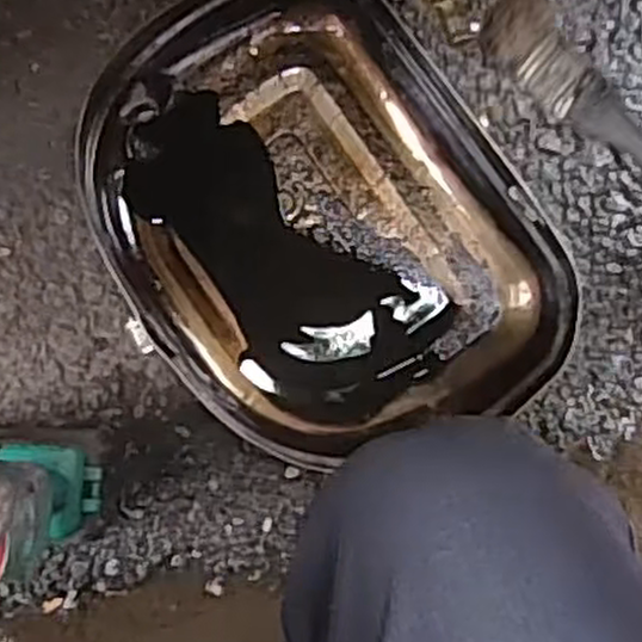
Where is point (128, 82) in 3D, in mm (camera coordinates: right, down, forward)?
(-137, -169, 644)

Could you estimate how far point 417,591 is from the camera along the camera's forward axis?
0.38 metres

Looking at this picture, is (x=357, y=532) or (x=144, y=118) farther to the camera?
(x=144, y=118)

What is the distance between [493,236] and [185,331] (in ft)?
0.78

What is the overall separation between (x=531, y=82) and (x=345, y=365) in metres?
0.34

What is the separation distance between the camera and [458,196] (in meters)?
0.68

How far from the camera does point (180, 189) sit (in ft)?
2.21

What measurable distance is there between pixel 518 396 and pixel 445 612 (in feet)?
0.96

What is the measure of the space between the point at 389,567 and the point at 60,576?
0.35m

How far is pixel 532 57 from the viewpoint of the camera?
0.37 meters

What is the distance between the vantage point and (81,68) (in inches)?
27.13

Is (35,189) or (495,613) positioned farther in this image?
(35,189)

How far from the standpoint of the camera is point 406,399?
0.66 meters

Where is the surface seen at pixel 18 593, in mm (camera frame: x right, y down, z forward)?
(-214, 192, 653)

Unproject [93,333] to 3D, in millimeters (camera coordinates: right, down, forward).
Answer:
(-166, 9, 671)

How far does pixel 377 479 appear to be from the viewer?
1.329 feet

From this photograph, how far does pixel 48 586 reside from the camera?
0.66 meters

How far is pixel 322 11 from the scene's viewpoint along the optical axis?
0.67m

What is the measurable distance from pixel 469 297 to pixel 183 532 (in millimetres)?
273

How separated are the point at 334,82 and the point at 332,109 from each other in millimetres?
20
